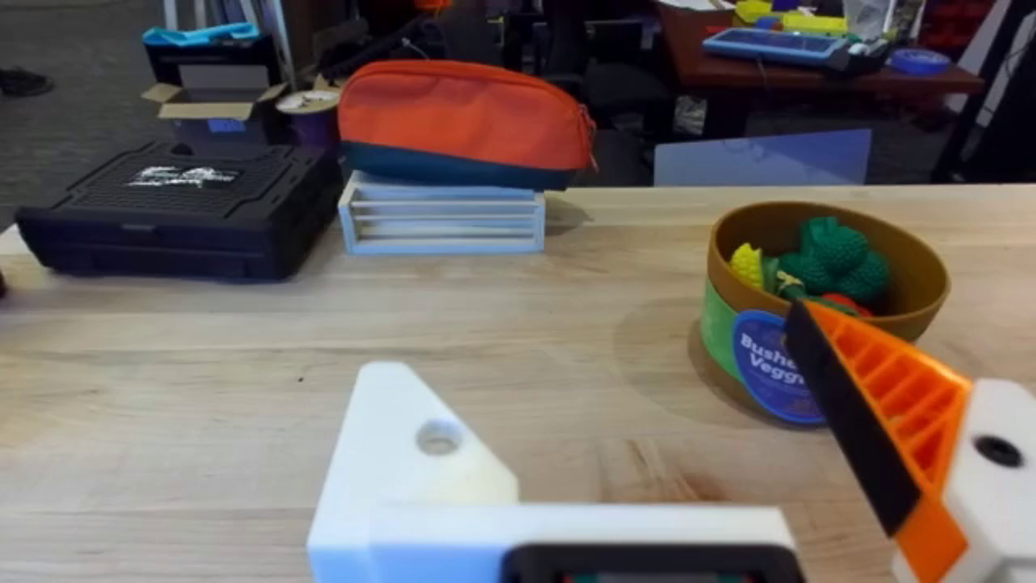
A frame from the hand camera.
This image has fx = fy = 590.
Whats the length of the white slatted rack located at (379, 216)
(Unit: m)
Roughly 0.182 meters at its longest.

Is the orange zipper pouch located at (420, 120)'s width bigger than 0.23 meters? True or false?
False.

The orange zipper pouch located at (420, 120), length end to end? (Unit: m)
Roughly 0.233 meters at its longest.

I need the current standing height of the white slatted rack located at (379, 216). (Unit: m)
It stands 0.052 meters high.

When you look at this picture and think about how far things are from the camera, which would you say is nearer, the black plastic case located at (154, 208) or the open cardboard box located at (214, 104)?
Closer: the black plastic case

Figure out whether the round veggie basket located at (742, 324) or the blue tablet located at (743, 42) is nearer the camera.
The round veggie basket is closer to the camera.

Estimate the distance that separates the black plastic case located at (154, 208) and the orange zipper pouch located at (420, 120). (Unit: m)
Approximately 0.235 meters.

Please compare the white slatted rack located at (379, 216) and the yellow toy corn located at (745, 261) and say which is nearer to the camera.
the yellow toy corn

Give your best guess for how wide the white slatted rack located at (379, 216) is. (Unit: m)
I'd estimate 0.061 meters.

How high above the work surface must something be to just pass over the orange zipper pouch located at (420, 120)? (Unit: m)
It reaches 0.145 meters.

